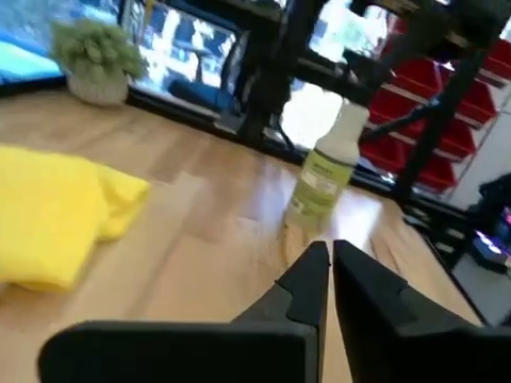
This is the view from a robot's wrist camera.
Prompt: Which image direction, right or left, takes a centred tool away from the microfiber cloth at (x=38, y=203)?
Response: right

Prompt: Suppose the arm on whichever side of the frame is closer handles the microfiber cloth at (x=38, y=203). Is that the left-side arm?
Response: yes

